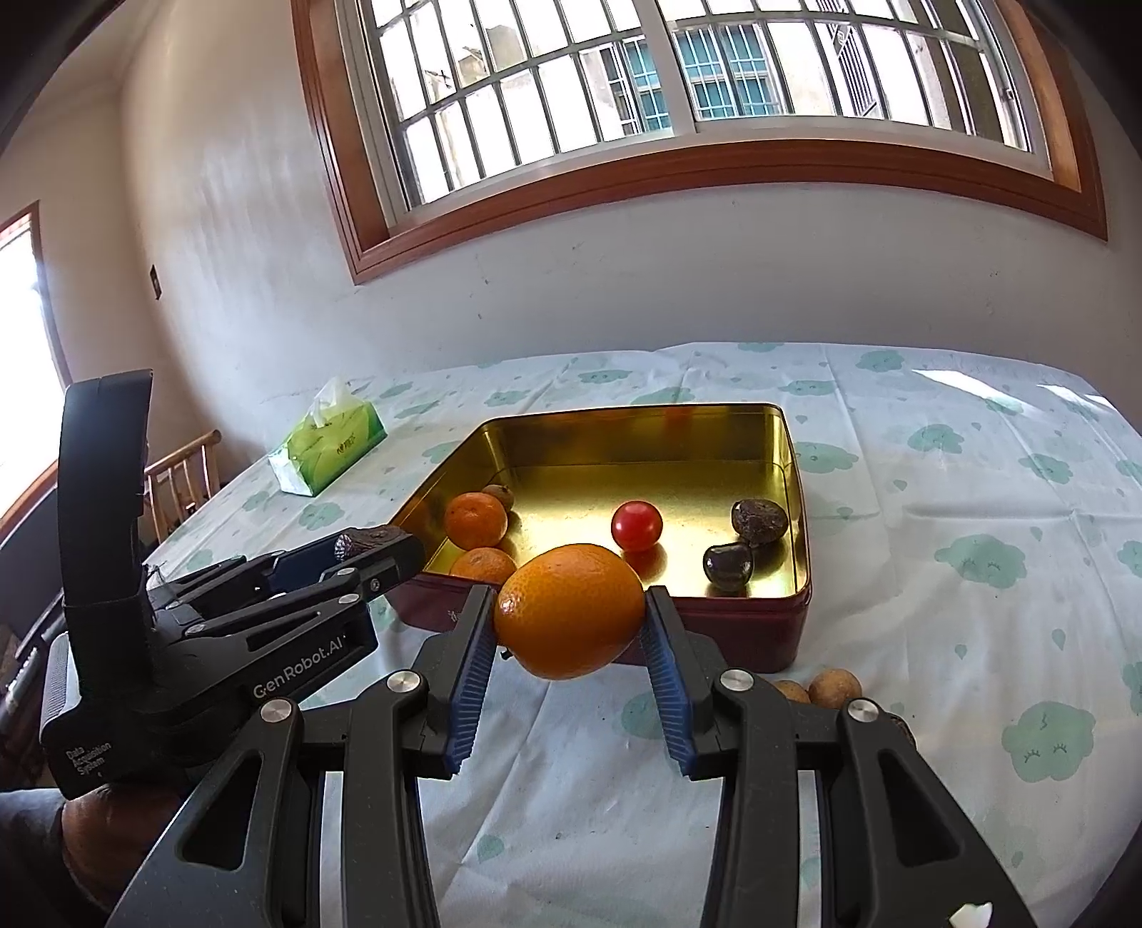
### Depth to the small dark round fruit at x=759, y=520, please. In centimetres, please. Digits only.
22.4

### Would you mind estimating how wide the orange at x=569, y=610 is, in centimetres? Digits only.
3.7

### What's the depth of the orange at x=569, y=610 in this frame, in centimetres? Digits only.
10.0

### Can you tell me which is farther away, the small brown fruit at x=834, y=684 or the tangerine at x=485, y=565?
tangerine

